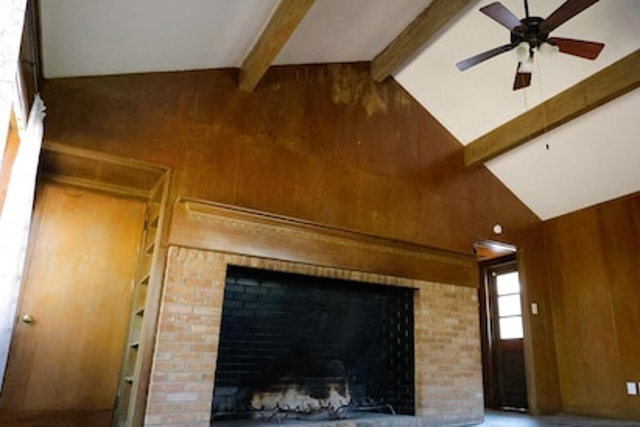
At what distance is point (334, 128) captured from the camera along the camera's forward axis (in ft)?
15.8

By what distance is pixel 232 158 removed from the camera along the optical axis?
4248 mm

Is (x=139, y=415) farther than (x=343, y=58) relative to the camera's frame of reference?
No

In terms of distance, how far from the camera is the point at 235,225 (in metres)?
4.05

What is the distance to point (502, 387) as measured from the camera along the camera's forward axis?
6.42 meters

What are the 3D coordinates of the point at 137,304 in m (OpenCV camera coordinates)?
(-1.65, 0.87, 4.32)

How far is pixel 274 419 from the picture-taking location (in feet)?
13.6

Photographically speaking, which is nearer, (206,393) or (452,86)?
(206,393)

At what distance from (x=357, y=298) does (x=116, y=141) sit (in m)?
2.76

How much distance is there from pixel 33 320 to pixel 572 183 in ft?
19.7

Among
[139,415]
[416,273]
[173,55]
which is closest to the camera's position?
[139,415]

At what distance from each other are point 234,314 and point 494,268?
463 cm

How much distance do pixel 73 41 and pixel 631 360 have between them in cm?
631

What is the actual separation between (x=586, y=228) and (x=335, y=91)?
12.5 feet

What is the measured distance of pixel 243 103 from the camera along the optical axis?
443cm

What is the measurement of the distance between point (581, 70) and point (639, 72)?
58 cm

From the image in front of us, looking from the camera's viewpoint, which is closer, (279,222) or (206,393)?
(206,393)

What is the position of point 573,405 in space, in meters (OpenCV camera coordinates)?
(3.33, 2.53, 5.06)

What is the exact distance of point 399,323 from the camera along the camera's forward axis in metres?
4.90

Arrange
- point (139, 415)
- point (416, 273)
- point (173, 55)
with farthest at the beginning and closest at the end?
point (416, 273), point (173, 55), point (139, 415)

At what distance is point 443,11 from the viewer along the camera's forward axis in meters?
4.25

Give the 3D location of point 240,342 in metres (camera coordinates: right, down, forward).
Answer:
(-0.72, 1.24, 4.25)

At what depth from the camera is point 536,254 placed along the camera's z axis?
226 inches
